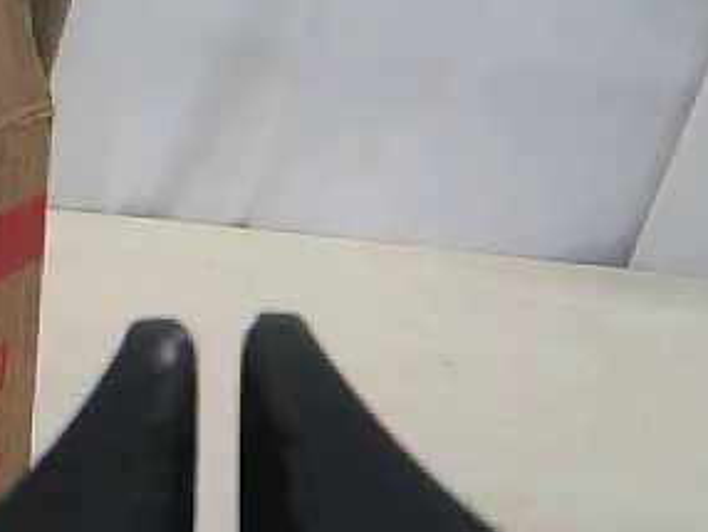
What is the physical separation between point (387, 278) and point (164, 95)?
0.160m

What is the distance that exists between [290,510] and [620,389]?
57.1 cm

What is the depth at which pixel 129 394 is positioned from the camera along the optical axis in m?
0.098

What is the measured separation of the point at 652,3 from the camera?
69.6 cm

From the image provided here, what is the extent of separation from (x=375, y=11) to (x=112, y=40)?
0.143 metres

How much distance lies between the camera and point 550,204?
0.747 meters

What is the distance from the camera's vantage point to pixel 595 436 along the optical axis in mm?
592

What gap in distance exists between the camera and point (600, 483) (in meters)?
0.559

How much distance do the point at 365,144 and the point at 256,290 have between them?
11.4 cm

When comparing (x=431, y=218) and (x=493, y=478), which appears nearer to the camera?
(x=493, y=478)

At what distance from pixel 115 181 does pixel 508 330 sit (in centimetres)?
22.6

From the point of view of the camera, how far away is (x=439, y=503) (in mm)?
86

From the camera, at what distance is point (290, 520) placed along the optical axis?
8.4cm

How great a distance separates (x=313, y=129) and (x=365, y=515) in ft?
2.004

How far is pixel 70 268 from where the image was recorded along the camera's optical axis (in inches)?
24.29

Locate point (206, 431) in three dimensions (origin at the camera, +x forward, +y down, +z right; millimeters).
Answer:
(520, 69, -62)

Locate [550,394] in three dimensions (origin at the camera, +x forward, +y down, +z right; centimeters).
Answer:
(61.7, 6.0, 9.2)

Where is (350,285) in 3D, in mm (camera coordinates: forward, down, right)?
(673, 11, -2)

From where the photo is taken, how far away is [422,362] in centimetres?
61.4
